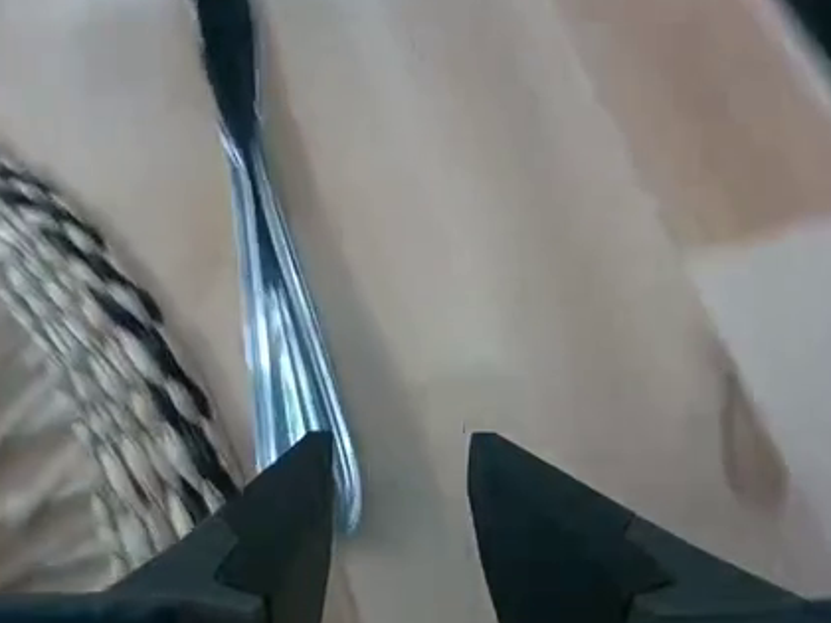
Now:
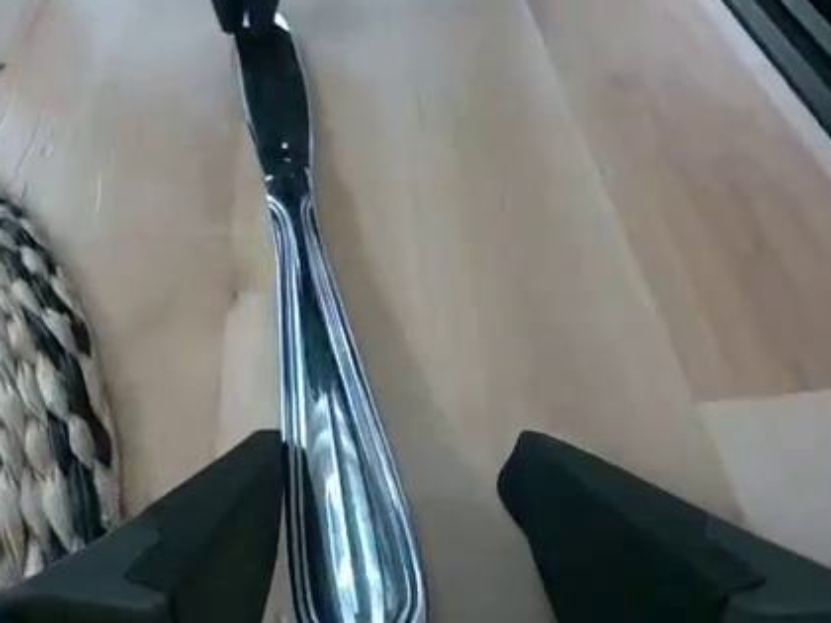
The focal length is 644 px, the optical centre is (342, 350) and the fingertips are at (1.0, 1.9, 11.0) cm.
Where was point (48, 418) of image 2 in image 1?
[148, 386]
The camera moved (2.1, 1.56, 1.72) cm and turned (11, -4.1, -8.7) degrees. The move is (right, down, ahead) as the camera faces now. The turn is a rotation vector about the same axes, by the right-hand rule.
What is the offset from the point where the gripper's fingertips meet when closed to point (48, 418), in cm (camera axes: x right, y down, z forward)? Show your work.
Match in image 1: (148, 386)
Lens distortion: small
Without the rotation = (148, 386) rotated by (-11, 4.1, 8.7) degrees = (180, 484)
Parallax in x = 180 - 48 = 132 px
Pixels from centre = 180 - 342 = -162 px
Depth = (focal length * move right - pixels from centre * move ahead) / parallax = (644 * 2.1 - (-162) * 1.72) / 132 = (1352.4 - (-278.64)) / 132 = 1631.04 / 132 = 12.4 cm
Right of the camera = (x - centre x) * depth / focal length = (48 - 342) * 12.4 / 644 = -5.7 cm
Down from the camera = (y - centre y) * depth / focal length = (418 - 350) * 12.4 / 644 = 1.3 cm
From the fingertips = (right, down, depth) - fingertips = (-5.7, 1.3, 12.4) - (1.0, 1.9, 11.0) = (-6.7, -0.6, 1.4) cm
Is that point where the fingertips would close? no
